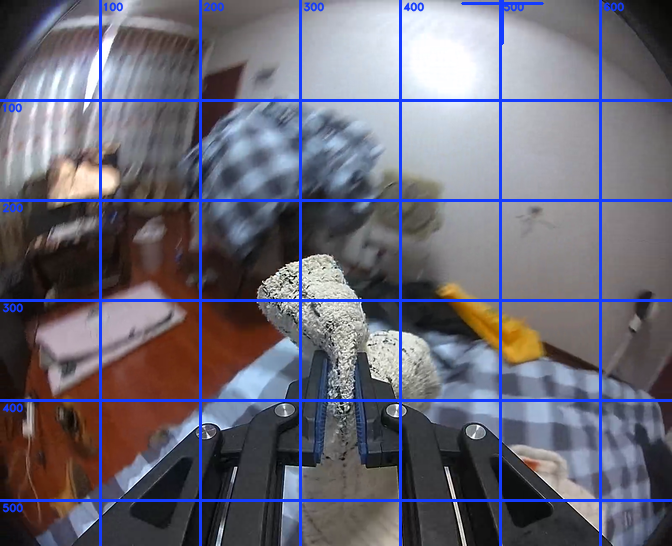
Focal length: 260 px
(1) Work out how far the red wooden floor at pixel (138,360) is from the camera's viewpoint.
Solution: About 89.2cm.
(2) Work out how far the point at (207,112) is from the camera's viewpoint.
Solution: About 241.1cm.
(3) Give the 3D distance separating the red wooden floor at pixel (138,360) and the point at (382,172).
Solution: About 172.3cm.
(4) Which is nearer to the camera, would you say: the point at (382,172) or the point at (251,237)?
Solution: The point at (251,237).
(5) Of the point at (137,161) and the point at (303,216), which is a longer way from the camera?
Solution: The point at (137,161).
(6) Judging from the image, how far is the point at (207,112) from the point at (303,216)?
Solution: About 274.0cm.
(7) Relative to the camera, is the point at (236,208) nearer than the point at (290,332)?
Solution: No.
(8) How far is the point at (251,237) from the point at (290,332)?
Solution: About 95.5cm.
